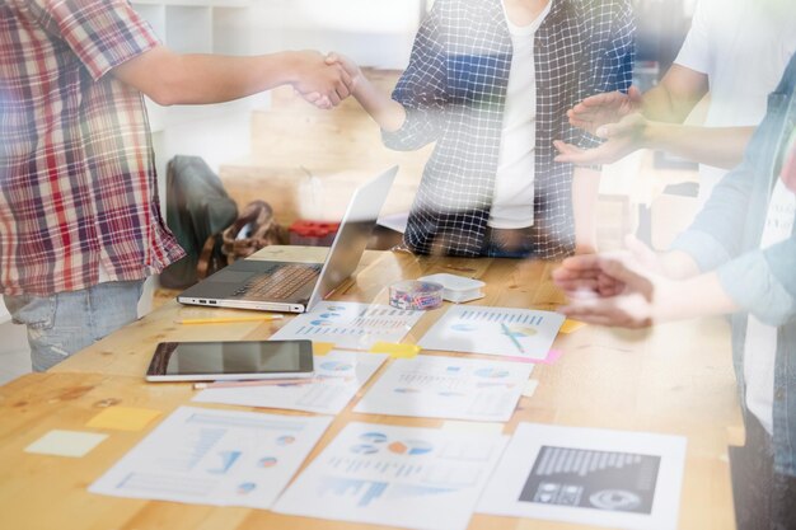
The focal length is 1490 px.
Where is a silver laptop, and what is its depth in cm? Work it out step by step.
Pixel: (296, 276)
Opposite edges: (179, 301), (396, 172)
Size in pixels = sqrt((396 - 179)**2 + (301 - 172)**2) = 252 px
Physical size ~ 37.8 cm
Distance from the camera = focal length * physical size / size in pixels = 1490 * 37.8 / 252 = 223.5 cm
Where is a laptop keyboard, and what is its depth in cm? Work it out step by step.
Pixel: (279, 282)
Opposite edges: (237, 296), (319, 268)
Size in pixels = sqrt((319 - 237)**2 + (296 - 268)**2) = 87 px
Physical size ~ 13.2 cm
Distance from the camera = focal length * physical size / size in pixels = 1490 * 13.2 / 87 = 226.1 cm
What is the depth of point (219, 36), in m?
3.869
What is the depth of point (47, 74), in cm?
209.4
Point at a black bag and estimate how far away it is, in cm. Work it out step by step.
Pixel: (195, 216)
Opposite edges: (191, 285), (197, 156)
Size in pixels = sqrt((197 - 191)**2 + (285 - 156)**2) = 129 px
Physical size ~ 33.8 cm
Distance from the camera = focal length * physical size / size in pixels = 1490 * 33.8 / 129 = 390.4 cm
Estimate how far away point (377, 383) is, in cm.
184.2
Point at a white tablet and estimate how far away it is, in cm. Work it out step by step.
Pixel: (230, 360)
Opposite edges: (149, 364), (312, 357)
Size in pixels = sqrt((312 - 149)**2 + (364 - 357)**2) = 163 px
Physical size ~ 20.5 cm
Distance from the camera = focal length * physical size / size in pixels = 1490 * 20.5 / 163 = 187.4 cm
